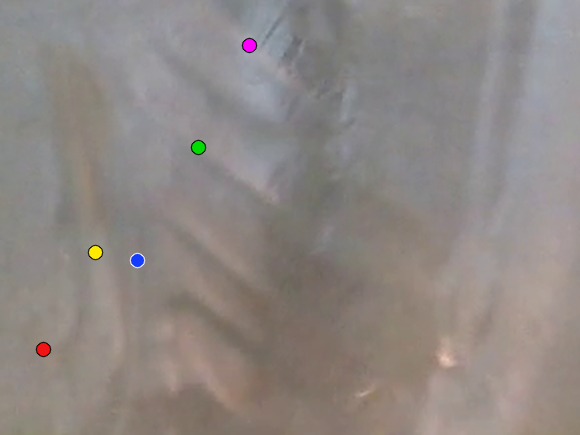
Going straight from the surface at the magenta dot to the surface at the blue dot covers 38 millimetres.
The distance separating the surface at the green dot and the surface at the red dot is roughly 41 millimetres.
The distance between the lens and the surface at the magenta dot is 119 millimetres.
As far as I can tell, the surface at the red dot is 126 millimetres from the camera.
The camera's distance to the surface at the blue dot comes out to 124 millimetres.
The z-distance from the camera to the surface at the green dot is 121 millimetres.
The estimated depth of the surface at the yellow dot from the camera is 124 millimetres.
